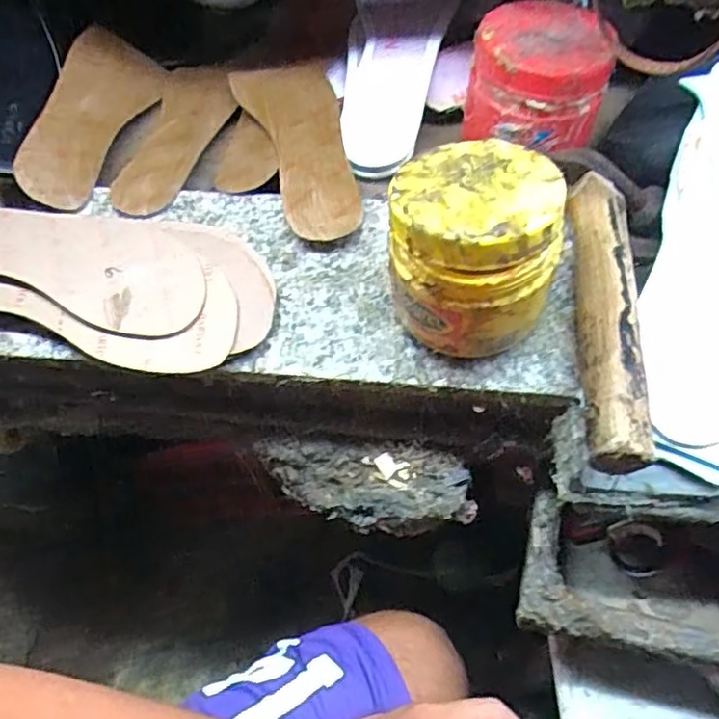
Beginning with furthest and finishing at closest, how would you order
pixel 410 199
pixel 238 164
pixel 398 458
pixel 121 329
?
pixel 238 164 > pixel 398 458 > pixel 121 329 > pixel 410 199

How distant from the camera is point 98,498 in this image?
1041 millimetres

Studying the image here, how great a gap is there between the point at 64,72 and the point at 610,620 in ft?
1.899

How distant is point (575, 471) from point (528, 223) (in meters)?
0.154

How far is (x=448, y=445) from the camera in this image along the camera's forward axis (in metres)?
0.452

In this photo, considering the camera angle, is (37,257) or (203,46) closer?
(37,257)

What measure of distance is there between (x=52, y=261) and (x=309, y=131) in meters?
0.216

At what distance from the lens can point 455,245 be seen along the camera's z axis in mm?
314

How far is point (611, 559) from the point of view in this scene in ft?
1.572

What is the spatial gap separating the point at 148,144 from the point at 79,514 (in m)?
0.716

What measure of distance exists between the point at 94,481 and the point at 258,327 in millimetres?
762

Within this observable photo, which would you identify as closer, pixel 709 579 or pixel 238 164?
pixel 709 579

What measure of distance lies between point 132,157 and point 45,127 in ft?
0.210

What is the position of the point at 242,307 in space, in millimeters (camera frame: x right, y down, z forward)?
(-77, -34, 420)

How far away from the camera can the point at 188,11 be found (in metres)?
0.628

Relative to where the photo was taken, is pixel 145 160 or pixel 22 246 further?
pixel 145 160

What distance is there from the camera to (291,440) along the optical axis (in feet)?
1.539

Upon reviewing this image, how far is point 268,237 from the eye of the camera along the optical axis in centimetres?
46.4

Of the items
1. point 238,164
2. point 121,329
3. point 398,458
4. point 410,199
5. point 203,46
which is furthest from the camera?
point 203,46

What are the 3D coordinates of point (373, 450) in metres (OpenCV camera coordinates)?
(0.010, 0.066, 0.461)

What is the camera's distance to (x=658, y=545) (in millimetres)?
444

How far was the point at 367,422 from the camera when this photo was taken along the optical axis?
1.452 ft

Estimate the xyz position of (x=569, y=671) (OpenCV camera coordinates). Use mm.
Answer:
(155, 231, 466)
